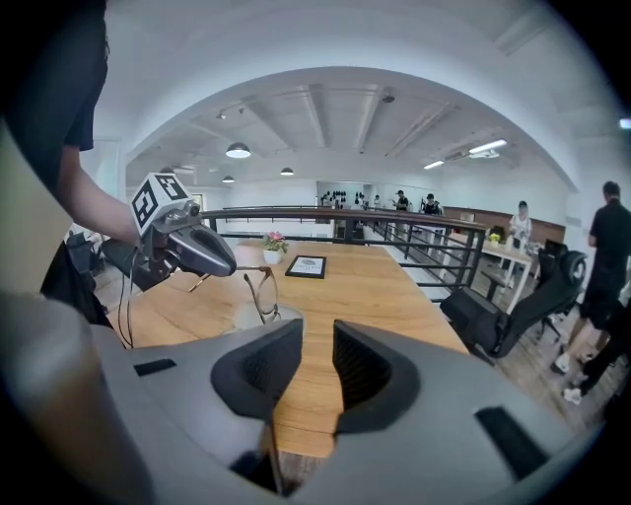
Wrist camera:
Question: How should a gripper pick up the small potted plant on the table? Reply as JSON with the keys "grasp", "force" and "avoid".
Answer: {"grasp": "close the jaws around the sides of the pot and keep it upright", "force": "gentle but firm", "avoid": "squeezing the flowers or leaves"}

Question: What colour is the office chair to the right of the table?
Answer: Black

Question: Need depth of the point near (x=248, y=317) from the camera. In feet, please.
Answer: 1.0 ft

Question: Estimate, in the real 3D scene, the distance from the point near (x=248, y=317) to the surface at (x=208, y=262). In feet, please.
Answer: 0.6 ft

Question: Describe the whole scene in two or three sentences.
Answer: A gripper's jaws reach over a wooden table in a bright, white-walled room, with a second hand-held gripper bearing a black-and-white marker cube on the left. Nearby are a pair of glasses, a small potted plant and a framed card. Behind the table are a dark metal railing, office chairs, desks and several people.

